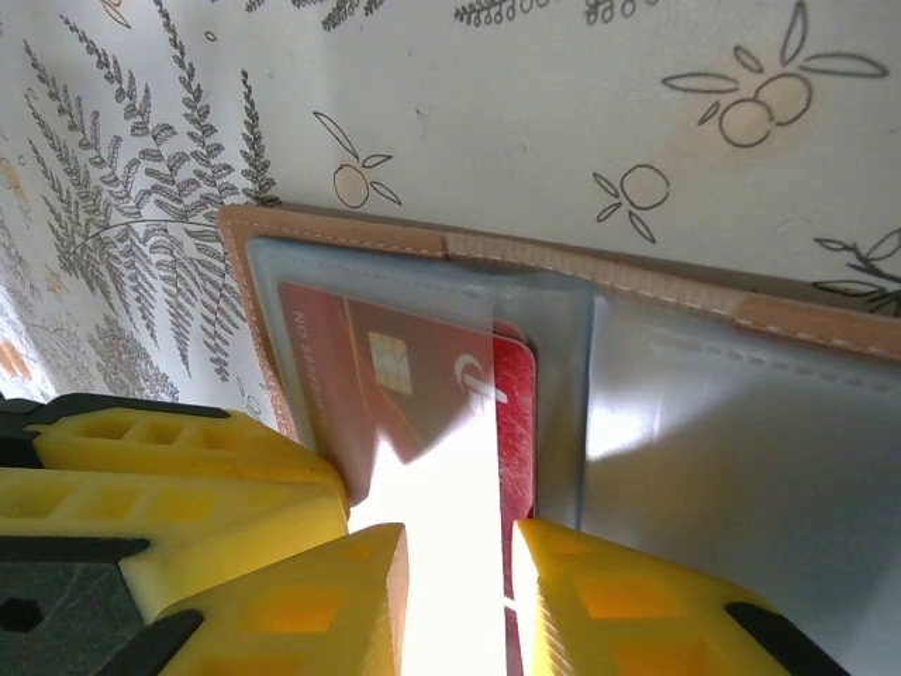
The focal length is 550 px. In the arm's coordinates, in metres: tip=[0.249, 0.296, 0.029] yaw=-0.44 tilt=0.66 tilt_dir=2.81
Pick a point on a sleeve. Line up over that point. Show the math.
Sleeve: at (562, 409)
Going straight down, the gripper lands at: (481, 525)
Offset right in the image: about 0.011 m
Offset up in the image: about 0.030 m
Image right, in the arm's axes = (cos(yaw), sin(yaw)) = (cos(-0.44), sin(-0.44)) = (0.905, -0.426)
Image up, in the arm's axes = (-sin(yaw), cos(yaw)) = (0.426, 0.905)
Move = offset right * image right + offset up * image up = 0.011 * (0.905, -0.426) + 0.030 * (0.426, 0.905) = (0.023, 0.022) m
Target = tip + move = (0.249, 0.296) + (0.023, 0.022) = (0.272, 0.318) m
Length of the move = sqrt(0.023^2 + 0.022^2) = 0.032 m
Lined up before moving (within 0.02 m)? 0.032 >= 0.02, so no
